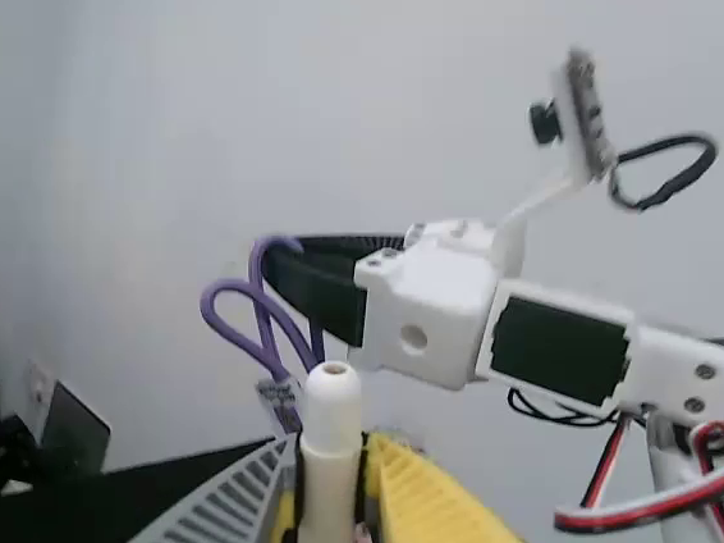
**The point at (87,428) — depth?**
It's 1.46 m away.

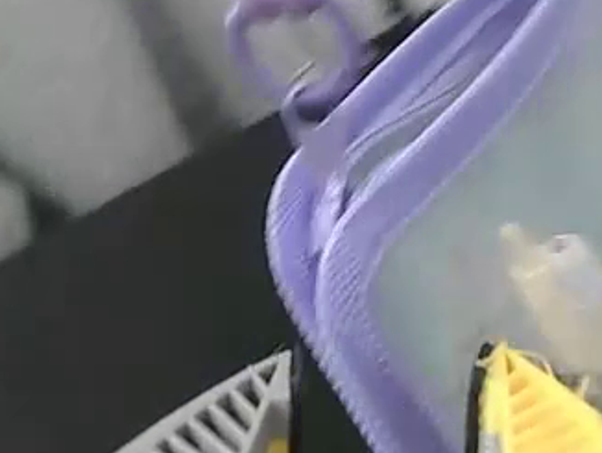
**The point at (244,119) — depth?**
It's 0.78 m away.

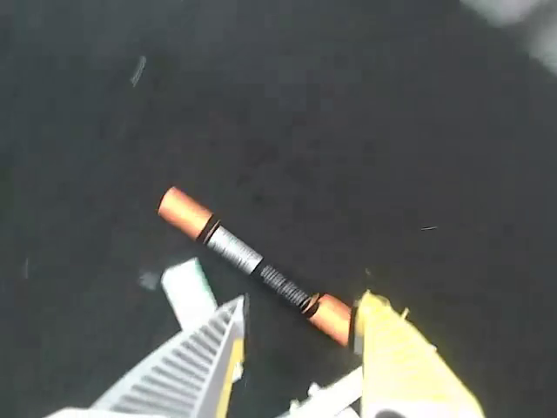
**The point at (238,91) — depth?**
It's 0.23 m away.

